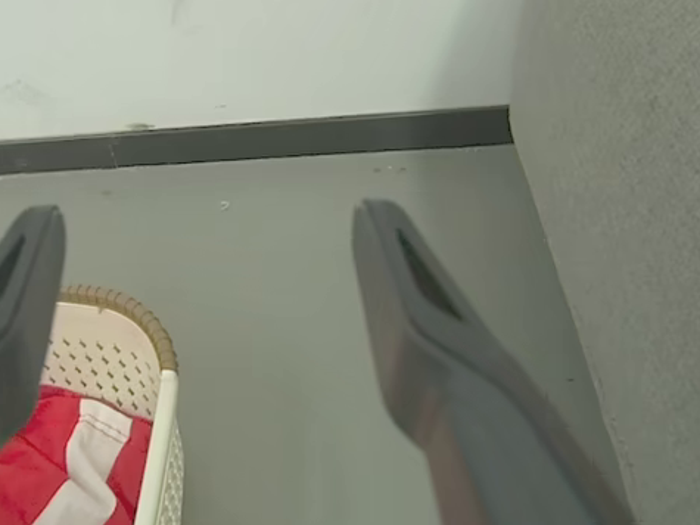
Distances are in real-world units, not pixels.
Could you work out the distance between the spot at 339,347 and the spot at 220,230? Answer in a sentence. I get 15.8cm.
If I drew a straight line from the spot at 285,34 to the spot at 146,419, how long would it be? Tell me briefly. roughly 32.5cm
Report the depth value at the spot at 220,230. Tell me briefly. 66.1cm, roughly.
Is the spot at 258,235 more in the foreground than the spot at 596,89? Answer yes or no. No.
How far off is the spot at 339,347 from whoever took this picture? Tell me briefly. 59.0cm, roughly.
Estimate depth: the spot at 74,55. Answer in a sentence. It's about 60.4cm away.
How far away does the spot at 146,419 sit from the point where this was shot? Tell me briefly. Approximately 51.5cm.
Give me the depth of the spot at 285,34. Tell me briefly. 60.3cm from the camera.
